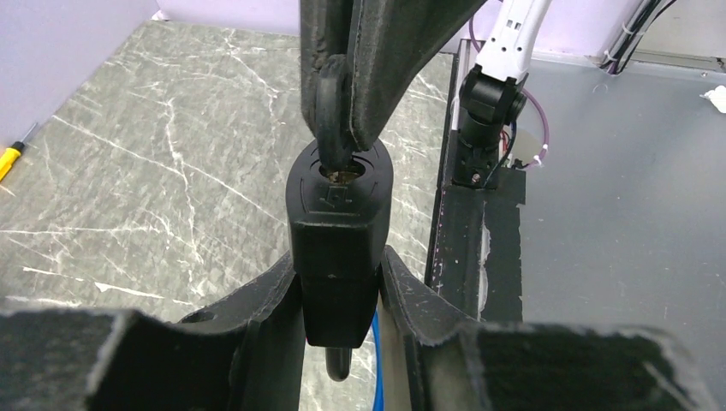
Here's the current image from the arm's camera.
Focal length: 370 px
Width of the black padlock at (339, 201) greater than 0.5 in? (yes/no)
Yes

